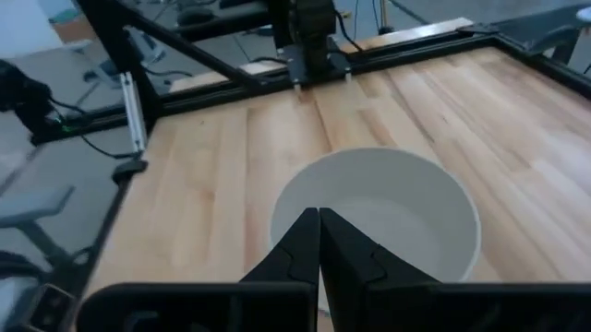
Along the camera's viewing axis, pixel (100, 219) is 44.0 cm out.
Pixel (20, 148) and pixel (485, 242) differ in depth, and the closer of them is pixel (485, 242).
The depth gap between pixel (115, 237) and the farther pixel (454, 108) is 7.8 cm.
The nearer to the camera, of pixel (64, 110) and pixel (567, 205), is pixel (567, 205).
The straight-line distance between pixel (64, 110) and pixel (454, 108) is 82.4 cm.
